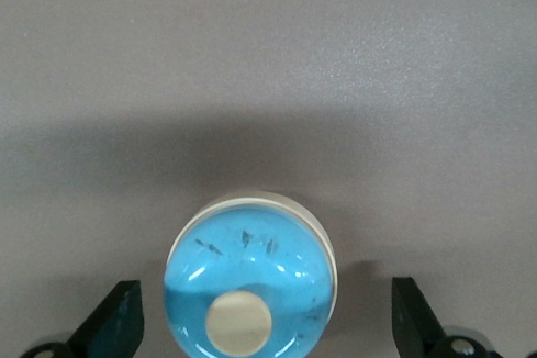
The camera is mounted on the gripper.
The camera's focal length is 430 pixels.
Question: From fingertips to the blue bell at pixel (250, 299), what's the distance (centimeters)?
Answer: roughly 4.3 centimeters

